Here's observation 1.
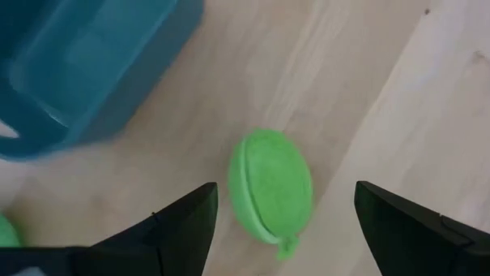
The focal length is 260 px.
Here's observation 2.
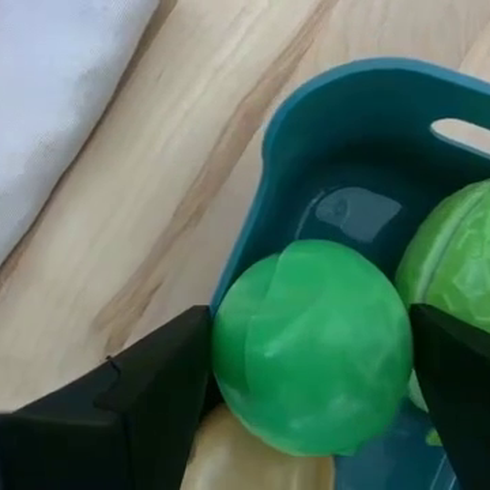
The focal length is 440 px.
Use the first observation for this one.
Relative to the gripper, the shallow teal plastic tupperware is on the left.
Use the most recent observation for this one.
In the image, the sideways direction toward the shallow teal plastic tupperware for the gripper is right.
